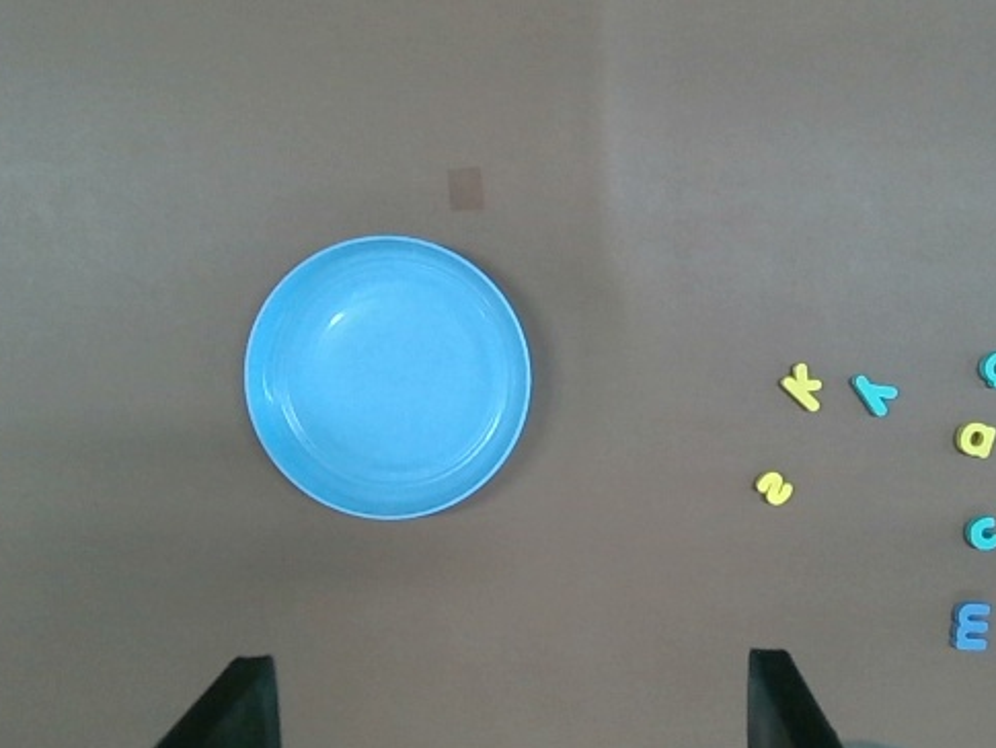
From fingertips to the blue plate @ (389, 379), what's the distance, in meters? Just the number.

0.426

